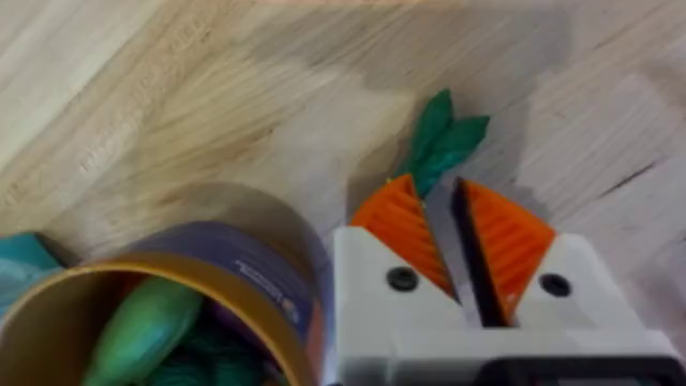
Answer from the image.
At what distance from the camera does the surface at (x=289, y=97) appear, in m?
0.221 metres.
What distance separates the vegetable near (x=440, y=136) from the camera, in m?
0.213 metres.
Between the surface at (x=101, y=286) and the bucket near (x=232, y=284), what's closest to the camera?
The bucket near (x=232, y=284).
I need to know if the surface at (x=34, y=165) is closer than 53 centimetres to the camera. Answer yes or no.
Yes.
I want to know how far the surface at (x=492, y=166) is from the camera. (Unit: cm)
21.5 centimetres.
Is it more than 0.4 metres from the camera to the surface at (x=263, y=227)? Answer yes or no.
No.
